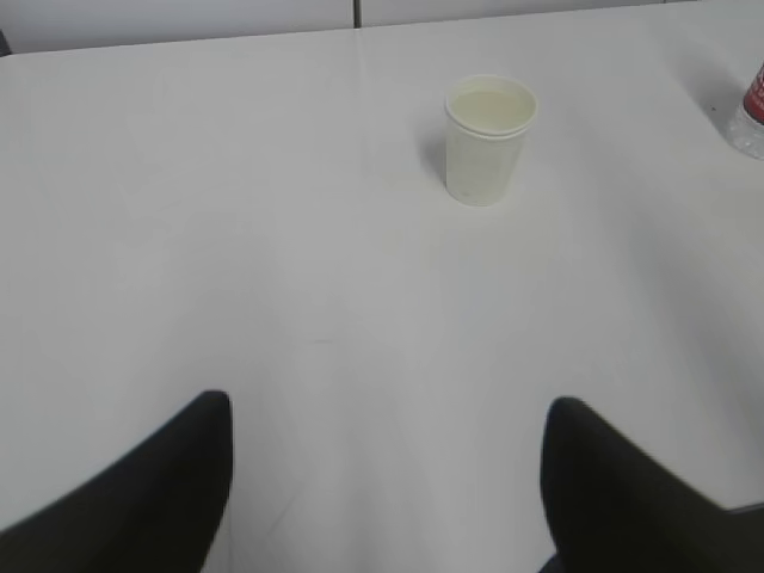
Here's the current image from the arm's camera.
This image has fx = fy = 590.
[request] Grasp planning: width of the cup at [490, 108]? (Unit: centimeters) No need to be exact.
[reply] 6 centimeters
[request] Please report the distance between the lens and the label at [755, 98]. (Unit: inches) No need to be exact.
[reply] 20 inches
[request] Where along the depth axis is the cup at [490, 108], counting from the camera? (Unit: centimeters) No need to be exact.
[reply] 47 centimeters
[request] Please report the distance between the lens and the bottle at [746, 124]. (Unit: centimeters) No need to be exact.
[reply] 52 centimeters
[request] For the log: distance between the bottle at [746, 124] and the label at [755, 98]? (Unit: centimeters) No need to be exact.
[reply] 2 centimeters
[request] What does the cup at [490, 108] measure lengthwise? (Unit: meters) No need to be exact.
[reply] 0.10 meters
